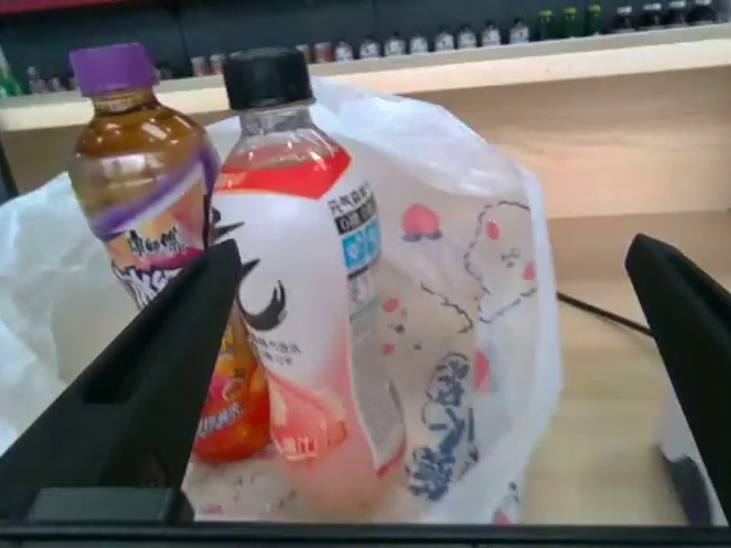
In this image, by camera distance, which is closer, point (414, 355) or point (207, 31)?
point (414, 355)

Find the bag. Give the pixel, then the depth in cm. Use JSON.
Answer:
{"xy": [480, 305], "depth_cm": 29.1}

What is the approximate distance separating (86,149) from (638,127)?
18.00 inches

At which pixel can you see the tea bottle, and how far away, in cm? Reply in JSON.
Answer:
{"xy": [145, 168], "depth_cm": 21.4}

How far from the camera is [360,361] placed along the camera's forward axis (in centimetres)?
21.3

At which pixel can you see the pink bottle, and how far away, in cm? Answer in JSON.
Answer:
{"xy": [297, 229], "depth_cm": 17.3}

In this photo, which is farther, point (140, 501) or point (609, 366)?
point (609, 366)

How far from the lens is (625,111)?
457mm

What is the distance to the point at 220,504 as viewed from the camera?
26.5cm

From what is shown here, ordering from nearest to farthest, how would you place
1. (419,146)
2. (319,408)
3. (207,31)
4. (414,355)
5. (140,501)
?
(140,501)
(319,408)
(419,146)
(414,355)
(207,31)

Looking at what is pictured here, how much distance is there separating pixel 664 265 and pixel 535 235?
0.143 meters

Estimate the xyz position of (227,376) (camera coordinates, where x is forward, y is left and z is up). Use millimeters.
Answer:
(269, 71, -54)

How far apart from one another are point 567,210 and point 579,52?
19.5 cm

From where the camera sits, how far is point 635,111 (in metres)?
0.455

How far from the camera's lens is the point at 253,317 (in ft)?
0.637

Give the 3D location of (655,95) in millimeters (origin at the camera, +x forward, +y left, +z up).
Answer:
(444, -268, 165)

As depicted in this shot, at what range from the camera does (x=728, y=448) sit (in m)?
0.081

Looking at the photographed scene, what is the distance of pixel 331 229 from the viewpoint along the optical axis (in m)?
0.177

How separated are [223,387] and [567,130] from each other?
393mm

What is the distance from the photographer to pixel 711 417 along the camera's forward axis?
0.281ft
